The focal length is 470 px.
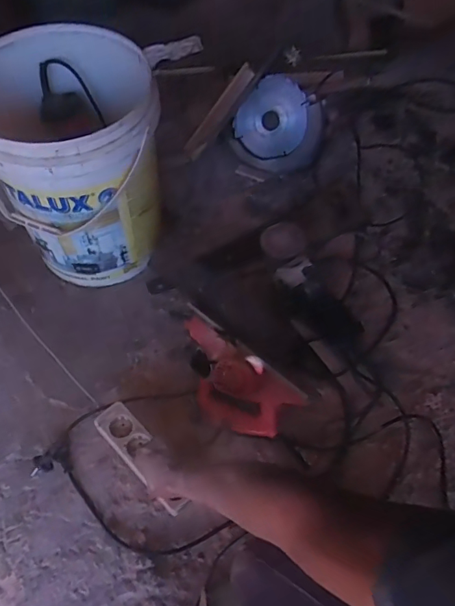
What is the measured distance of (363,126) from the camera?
1.237m

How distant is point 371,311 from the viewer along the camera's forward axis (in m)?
0.964

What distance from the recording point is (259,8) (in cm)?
152.4

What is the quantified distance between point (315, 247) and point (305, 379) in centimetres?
32.4

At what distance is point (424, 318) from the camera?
935 mm

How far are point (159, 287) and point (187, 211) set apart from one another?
0.676ft

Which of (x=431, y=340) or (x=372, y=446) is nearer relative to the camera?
(x=372, y=446)

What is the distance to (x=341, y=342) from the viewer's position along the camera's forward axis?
863 mm

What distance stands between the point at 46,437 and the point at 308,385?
1.576ft

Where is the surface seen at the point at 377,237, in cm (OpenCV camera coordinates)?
(32.7, -13.9, 105.6)

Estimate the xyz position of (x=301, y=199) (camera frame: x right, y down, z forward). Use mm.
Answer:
(162, -224, 1065)

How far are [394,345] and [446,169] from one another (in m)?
0.516

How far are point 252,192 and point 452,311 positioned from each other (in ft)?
1.683

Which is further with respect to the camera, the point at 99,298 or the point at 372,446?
the point at 99,298

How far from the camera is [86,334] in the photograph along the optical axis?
0.933 meters

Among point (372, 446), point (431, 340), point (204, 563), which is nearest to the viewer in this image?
point (204, 563)

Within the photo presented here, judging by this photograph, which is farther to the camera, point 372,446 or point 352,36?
point 352,36

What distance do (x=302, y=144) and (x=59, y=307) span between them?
626mm

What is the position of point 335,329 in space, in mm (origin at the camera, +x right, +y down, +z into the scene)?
(199, 51, 876)

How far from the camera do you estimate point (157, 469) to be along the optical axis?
23.84 inches

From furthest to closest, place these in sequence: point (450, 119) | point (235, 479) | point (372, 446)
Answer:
point (450, 119) > point (372, 446) > point (235, 479)

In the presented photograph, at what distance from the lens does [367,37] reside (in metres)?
1.383

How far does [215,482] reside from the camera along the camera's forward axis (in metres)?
0.501
